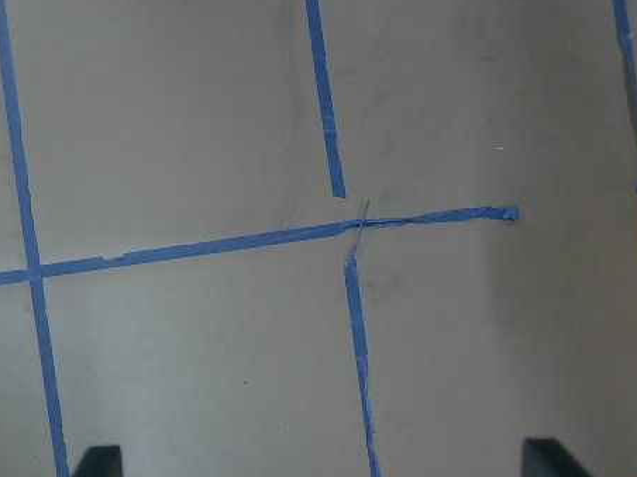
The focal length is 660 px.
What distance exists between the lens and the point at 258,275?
1.687 ft

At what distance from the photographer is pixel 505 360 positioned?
0.531 meters

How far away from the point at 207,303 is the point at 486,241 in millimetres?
225

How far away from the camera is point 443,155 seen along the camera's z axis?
20.57 inches

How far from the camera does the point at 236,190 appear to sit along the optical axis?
0.511 meters

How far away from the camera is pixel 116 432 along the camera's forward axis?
1.670 ft

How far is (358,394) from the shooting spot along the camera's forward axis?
1.716 ft

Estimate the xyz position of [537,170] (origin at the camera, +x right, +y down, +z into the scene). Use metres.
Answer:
(0.172, -0.053, 0.528)

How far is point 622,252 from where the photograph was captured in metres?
0.536

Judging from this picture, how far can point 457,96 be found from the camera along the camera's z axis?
1.711ft

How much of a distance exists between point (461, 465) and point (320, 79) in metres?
0.324

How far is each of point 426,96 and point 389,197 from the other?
0.085m

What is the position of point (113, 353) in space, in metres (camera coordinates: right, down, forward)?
(-0.161, 0.091, 0.507)

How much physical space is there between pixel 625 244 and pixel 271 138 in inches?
11.44

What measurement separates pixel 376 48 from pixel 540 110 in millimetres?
137

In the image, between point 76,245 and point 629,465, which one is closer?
point 76,245

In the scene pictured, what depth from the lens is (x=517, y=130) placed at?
1.726 feet

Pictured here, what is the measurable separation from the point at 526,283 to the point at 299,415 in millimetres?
207

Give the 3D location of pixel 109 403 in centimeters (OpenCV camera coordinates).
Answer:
(-16.4, 13.0, 50.8)

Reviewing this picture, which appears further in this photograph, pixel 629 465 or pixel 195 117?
pixel 629 465
